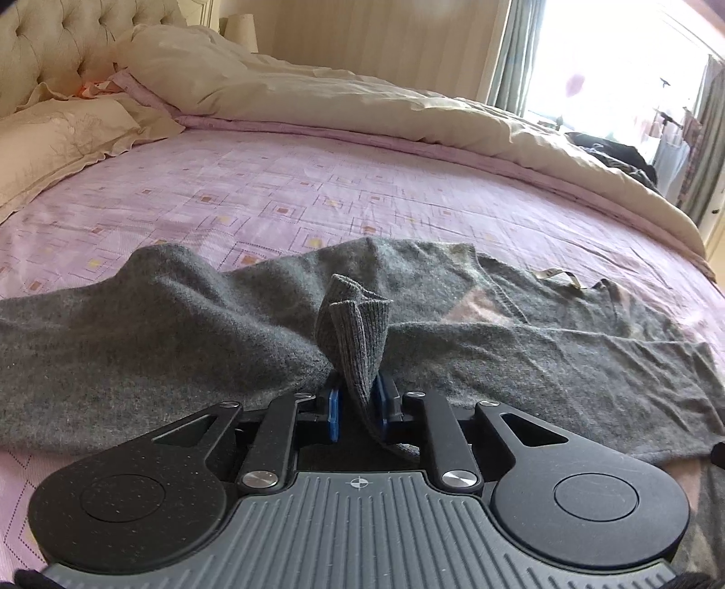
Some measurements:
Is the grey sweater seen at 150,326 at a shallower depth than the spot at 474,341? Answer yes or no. Yes
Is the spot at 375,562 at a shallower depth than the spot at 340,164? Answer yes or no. Yes
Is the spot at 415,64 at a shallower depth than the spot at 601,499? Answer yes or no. No
